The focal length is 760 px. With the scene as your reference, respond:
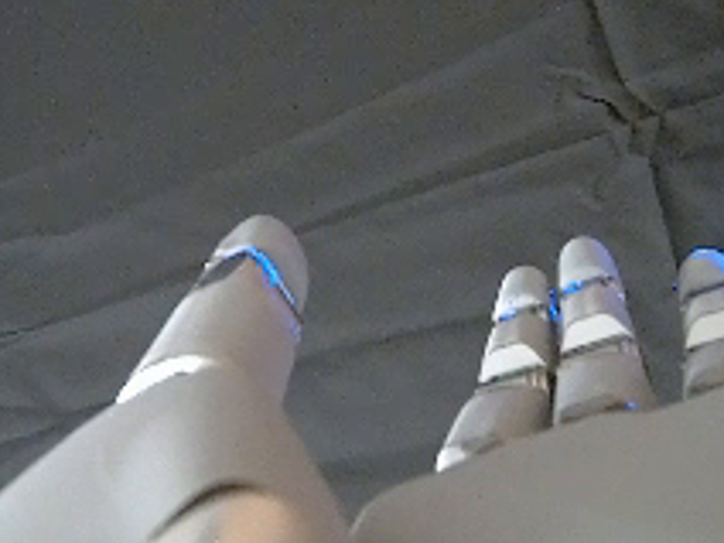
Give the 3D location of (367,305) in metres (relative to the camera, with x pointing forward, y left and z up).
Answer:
(0.643, -0.006, -0.025)

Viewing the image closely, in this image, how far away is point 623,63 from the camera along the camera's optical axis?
1.866 feet

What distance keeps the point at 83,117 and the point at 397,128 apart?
35.7 centimetres

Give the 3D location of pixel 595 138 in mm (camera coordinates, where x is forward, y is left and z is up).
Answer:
(572, -182, 96)

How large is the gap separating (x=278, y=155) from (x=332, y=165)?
58 mm

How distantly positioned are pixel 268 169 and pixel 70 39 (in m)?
0.304

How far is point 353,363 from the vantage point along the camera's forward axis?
0.646 metres

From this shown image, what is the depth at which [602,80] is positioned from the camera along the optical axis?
0.574m

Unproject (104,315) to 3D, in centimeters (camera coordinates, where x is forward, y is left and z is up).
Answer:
(74.2, 24.6, -3.7)

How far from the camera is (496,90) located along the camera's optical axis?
61.1 cm

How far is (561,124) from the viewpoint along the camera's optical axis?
23.01 inches

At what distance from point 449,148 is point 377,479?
258 mm

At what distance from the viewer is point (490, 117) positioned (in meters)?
0.611

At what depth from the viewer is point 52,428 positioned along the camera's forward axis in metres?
0.743

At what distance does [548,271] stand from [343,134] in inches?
8.48

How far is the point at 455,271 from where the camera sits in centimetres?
61.3

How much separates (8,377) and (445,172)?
47.6 cm

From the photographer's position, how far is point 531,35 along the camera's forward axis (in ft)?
1.983
